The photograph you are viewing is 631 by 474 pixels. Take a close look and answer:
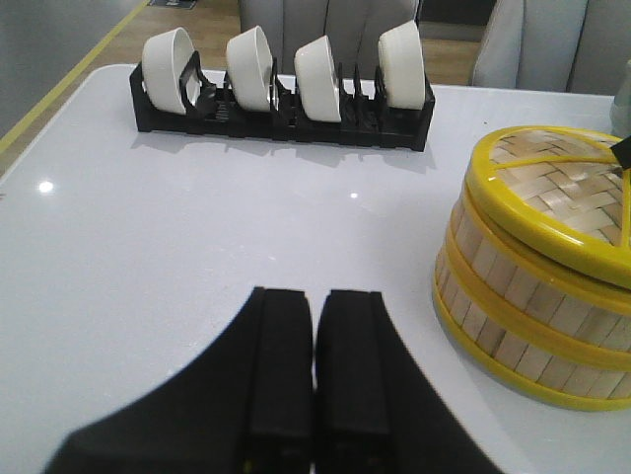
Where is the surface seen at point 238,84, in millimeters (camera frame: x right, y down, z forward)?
(-104, -174, 647)

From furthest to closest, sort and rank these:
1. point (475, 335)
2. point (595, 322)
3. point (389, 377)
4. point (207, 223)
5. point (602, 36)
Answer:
1. point (602, 36)
2. point (207, 223)
3. point (475, 335)
4. point (595, 322)
5. point (389, 377)

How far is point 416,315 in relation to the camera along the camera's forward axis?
45.4 centimetres

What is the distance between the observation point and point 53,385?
1.232ft

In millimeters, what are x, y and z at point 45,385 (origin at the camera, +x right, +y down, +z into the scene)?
(-208, 131, 375)

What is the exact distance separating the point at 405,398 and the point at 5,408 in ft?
1.27

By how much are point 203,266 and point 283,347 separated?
407 millimetres

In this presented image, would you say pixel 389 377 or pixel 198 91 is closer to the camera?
pixel 389 377

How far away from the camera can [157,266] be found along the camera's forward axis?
1.575 ft

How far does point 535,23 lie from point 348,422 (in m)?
1.08

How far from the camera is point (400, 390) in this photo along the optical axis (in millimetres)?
82

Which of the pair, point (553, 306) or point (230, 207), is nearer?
point (553, 306)

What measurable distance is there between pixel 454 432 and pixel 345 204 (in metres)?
0.51

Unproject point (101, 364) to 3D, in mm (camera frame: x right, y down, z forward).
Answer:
(-173, 121, 393)

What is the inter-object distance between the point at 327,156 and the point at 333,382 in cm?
58.8

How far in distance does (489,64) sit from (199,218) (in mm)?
671

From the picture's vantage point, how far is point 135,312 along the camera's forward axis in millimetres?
435

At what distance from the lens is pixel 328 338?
3.78 inches

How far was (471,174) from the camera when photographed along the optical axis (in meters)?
0.40

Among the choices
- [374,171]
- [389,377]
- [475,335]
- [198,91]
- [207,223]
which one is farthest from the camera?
[198,91]

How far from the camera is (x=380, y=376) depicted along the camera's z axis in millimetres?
85

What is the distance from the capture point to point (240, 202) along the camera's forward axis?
567mm
